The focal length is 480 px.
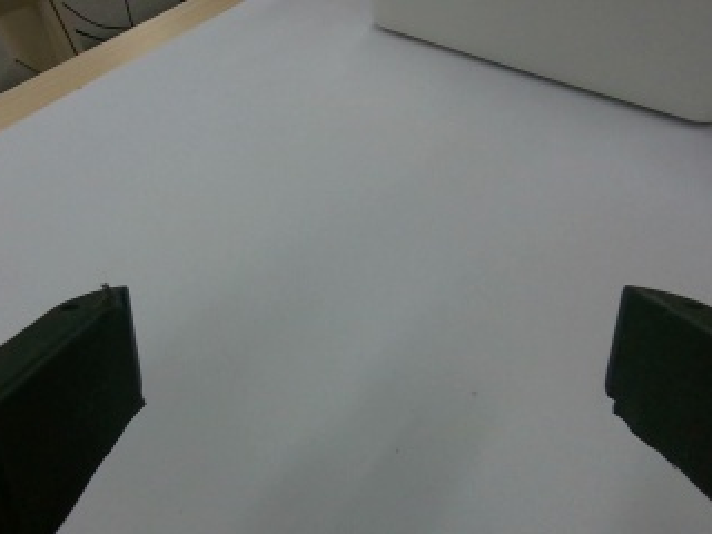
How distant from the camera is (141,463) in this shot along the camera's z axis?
0.180 meters

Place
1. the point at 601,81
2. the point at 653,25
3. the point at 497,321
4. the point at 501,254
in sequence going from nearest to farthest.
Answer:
the point at 497,321 → the point at 501,254 → the point at 653,25 → the point at 601,81

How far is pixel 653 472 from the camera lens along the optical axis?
179mm

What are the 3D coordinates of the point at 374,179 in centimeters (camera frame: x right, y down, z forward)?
(1.1, -5.2, 28.4)

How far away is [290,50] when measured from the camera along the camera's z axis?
386 millimetres

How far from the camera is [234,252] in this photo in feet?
0.816

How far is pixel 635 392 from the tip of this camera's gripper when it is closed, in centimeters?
5.5

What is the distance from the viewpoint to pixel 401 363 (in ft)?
0.683

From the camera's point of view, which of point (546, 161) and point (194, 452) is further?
point (546, 161)

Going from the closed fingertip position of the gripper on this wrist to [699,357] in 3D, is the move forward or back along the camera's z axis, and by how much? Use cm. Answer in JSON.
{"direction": "back", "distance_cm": 3.7}

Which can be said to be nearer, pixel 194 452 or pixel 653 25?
pixel 194 452

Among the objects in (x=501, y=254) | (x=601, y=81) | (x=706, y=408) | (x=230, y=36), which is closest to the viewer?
(x=706, y=408)

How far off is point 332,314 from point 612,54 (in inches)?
9.30

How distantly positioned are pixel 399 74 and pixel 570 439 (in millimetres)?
273

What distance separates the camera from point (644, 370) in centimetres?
8.9

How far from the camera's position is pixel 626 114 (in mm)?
316

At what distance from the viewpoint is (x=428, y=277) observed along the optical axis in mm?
238

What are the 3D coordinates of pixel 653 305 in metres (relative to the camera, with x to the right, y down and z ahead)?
(0.051, 0.007, 0.085)

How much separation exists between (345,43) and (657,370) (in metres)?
0.368

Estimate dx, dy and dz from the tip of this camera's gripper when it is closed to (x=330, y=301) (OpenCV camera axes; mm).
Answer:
(-17, 9, 115)

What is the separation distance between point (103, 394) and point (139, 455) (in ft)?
0.415

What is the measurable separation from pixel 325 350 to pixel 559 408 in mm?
98

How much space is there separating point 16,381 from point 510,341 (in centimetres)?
19.2

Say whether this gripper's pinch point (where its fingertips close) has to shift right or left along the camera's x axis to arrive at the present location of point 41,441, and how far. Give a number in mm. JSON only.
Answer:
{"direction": "left", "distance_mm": 46}

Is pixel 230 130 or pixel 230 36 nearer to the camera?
pixel 230 130

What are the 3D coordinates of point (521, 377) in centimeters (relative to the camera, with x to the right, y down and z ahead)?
(6.8, 4.6, 20.3)

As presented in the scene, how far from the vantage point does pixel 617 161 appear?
0.289 m
